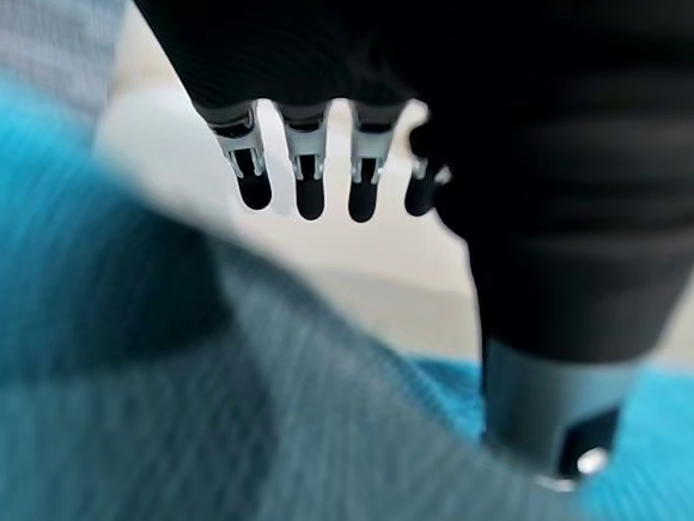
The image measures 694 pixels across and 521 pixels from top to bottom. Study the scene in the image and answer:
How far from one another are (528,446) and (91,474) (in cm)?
8.3

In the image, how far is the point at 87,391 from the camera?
77 millimetres

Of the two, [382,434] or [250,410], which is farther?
[382,434]

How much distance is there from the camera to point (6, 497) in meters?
0.064

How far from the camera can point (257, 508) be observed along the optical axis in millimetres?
61

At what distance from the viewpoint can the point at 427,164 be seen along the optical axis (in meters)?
0.104

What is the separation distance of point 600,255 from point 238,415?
0.226ft

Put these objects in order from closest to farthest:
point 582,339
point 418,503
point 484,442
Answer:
point 582,339 → point 418,503 → point 484,442

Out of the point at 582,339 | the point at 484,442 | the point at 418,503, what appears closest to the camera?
the point at 582,339

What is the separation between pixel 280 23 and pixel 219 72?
0.024 meters

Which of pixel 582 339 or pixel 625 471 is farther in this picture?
pixel 625 471

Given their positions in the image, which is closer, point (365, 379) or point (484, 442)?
point (365, 379)

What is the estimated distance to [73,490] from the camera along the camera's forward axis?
0.065 meters

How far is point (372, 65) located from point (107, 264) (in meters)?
0.079

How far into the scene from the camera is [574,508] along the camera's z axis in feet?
0.193

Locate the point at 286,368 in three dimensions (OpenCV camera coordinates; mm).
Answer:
(-13, 24, 82)

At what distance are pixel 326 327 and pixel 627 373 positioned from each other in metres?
0.064

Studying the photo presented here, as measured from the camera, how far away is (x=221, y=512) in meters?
0.061

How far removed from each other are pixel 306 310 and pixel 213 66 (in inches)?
2.37

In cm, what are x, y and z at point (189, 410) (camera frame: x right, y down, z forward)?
(-3.1, 2.9, 7.4)

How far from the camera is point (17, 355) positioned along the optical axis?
8.1 cm

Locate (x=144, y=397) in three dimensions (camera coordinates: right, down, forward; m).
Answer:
(-0.040, 0.027, 0.076)

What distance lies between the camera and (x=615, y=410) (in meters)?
0.067
